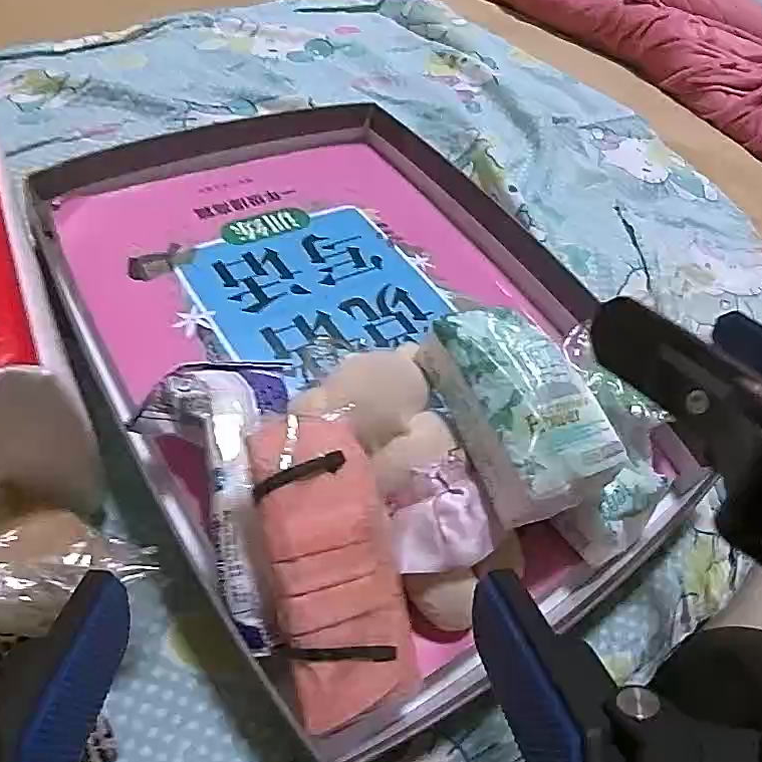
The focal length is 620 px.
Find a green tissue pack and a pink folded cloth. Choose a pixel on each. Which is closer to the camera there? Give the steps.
Green tissue pack: pixel (521, 401), depth ≈ 19.4 cm
Pink folded cloth: pixel (331, 568), depth ≈ 17.2 cm
Comparison: 17.2 < 19.4
Closer to the camera: pink folded cloth
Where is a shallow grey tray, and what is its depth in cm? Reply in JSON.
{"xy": [70, 240], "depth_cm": 28.7}
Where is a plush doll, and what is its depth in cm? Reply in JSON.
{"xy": [412, 438], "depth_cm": 20.7}
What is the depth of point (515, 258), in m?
0.314
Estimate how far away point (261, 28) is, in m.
0.488
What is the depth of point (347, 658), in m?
0.165
